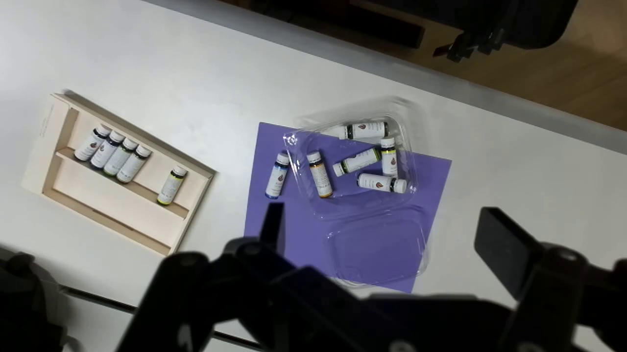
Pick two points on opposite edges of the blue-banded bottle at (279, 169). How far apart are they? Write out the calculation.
Physical span ~ 8.2 cm
Edge pixels: (271, 198), (285, 152)
Apparent span = sqrt((285 - 271)**2 + (198 - 152)**2) = 48 px
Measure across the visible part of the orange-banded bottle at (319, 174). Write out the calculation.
Physical span ~ 8.0 cm
Edge pixels: (312, 152), (327, 197)
Apparent span = sqrt((327 - 312)**2 + (197 - 152)**2) = 47 px
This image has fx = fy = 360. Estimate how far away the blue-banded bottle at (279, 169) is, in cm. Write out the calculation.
Distance from the camera = focal length * physical span / apparent span = 360 * 8.2 / 48 = 61.5 cm
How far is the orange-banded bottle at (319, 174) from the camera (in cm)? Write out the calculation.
Distance from the camera = focal length * physical span / apparent span = 360 * 8.0 / 47 = 61.3 cm
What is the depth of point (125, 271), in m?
0.69
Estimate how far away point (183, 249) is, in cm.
67.6
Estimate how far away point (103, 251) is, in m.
0.69
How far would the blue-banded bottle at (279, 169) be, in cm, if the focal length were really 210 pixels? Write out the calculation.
Distance from the camera = focal length * physical span / apparent span = 210 * 8.2 / 48 = 35.9 cm
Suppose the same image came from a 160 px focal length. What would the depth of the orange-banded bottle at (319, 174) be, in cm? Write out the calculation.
Distance from the camera = focal length * physical span / apparent span = 160 * 8.0 / 47 = 27.2 cm
